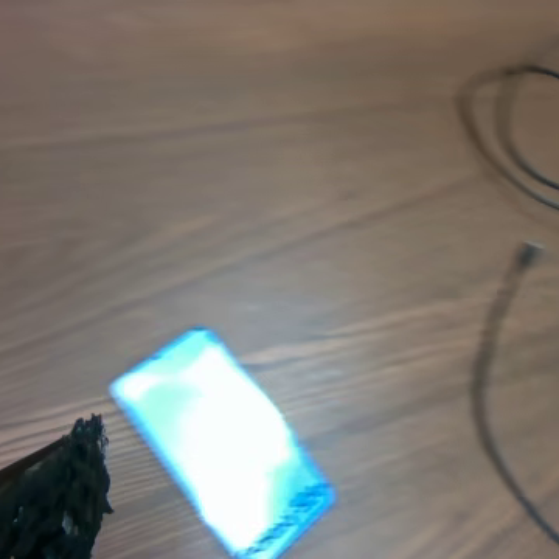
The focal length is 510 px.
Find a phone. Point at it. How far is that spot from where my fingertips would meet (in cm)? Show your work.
Where the fingertips would meet: at (344, 458), depth ≈ 9.5 cm
Phone: at (204, 416), depth ≈ 34.8 cm
Forward = object depth − fingertip depth = 34.8 − 9.5 = 25.3 cm
Right of the fingertips ≈ -9.9 cm
Down from the fingertips ≈ 6.1 cm
Distance = √(forward² + right² + down²) = √(25.3² + (-9.9)² + 6.1²) = 27.8 cm
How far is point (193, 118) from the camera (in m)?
0.447
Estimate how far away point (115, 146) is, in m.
0.414
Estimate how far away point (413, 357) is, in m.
0.419
